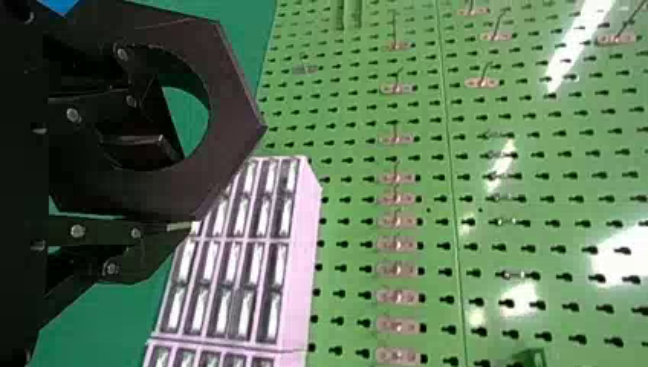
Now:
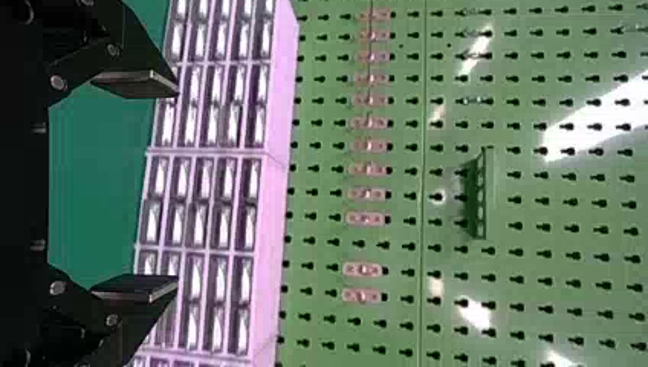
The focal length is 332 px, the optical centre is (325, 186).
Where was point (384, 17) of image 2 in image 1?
[409, 180]
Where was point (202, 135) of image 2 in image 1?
[211, 322]
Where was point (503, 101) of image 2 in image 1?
[552, 276]
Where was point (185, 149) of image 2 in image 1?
[190, 338]
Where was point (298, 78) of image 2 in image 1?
[320, 242]
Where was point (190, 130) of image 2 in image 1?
[198, 316]
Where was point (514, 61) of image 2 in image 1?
[557, 230]
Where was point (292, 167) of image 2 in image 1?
[311, 345]
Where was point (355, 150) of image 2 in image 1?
[383, 330]
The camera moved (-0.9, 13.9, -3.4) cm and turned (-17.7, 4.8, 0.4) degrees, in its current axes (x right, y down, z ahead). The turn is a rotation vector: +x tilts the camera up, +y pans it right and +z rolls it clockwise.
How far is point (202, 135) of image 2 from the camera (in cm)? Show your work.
Same point in image 1: (211, 322)
Lens distortion: small
With the camera's turn undone = (211, 322) rotated by (17.7, -4.8, -0.4) degrees = (189, 216)
Parallax in y = 216 - 135 = 81 px
Pixels from centre = 216 - 186 = 30 px
Depth = (focal length * move down - pixels from centre * move ahead) / parallax = (332 * 13.9 - 30 * (-3.4)) / 81 = (4614.8 - (-102)) / 81 = 4716.8 / 81 = 58.2 cm
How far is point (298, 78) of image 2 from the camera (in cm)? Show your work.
Same point in image 1: (320, 242)
Lens distortion: small
With the camera's turn undone = (320, 242) rotated by (17.7, -4.8, -0.4) degrees = (292, 139)
Parallax in y = 139 - 78 = 61 px
Pixels from centre = 139 - 186 = -47 px
Depth = (focal length * move down - pixels from centre * move ahead) / parallax = (332 * 13.9 - (-47) * (-3.4)) / 61 = (4614.8 - 159.8) / 61 = 4455 / 61 = 73.0 cm
